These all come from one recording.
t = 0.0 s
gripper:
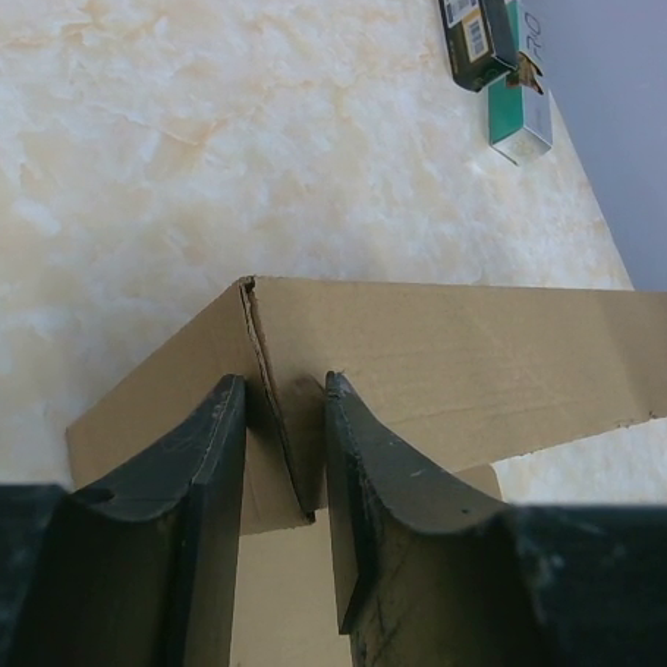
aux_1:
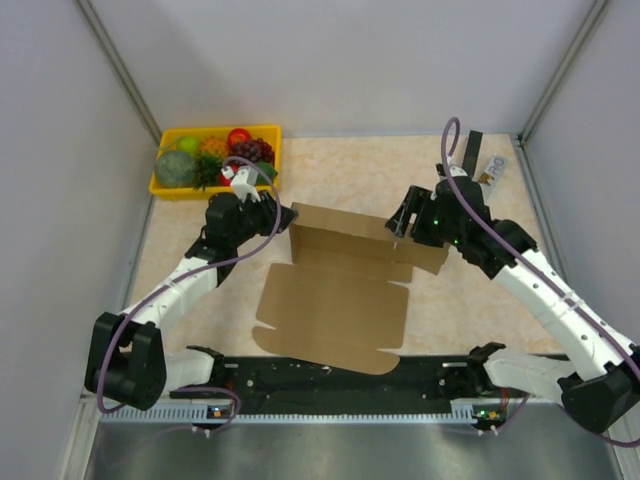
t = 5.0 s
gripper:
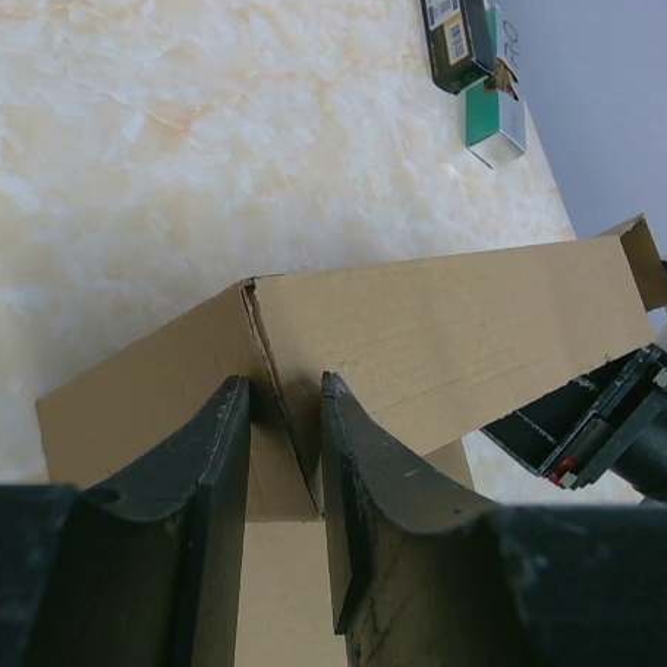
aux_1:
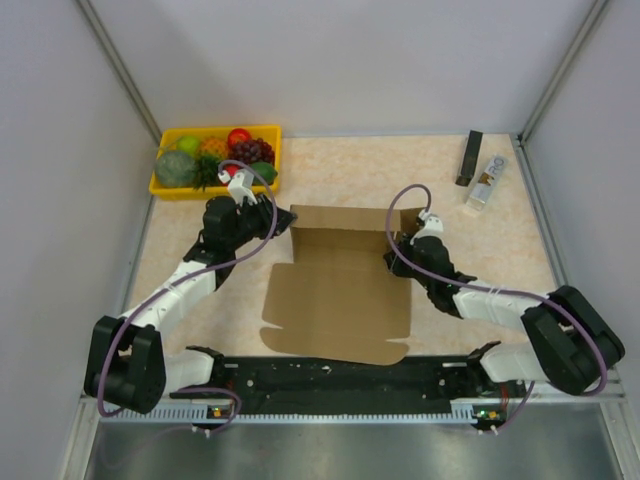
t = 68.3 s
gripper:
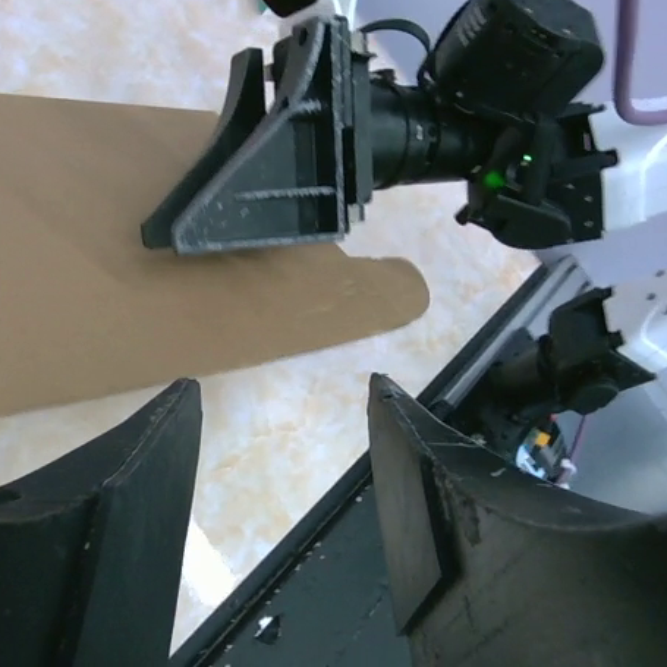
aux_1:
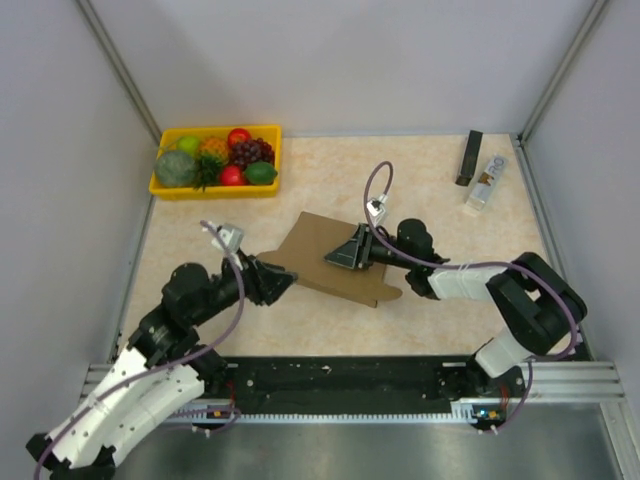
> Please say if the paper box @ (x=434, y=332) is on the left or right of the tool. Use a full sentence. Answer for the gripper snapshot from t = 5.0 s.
With respect to the fingers, the paper box @ (x=434, y=332) is located on the right.
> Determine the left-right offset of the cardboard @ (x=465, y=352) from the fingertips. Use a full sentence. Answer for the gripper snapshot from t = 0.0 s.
The left/right gap between the gripper fingers and the cardboard @ (x=465, y=352) measures 6.0 cm to the right.
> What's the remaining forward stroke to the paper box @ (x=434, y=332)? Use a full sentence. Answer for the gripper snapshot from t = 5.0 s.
Measured along the approach axis, the fingertips are short of the paper box @ (x=434, y=332) by 3.5 cm.
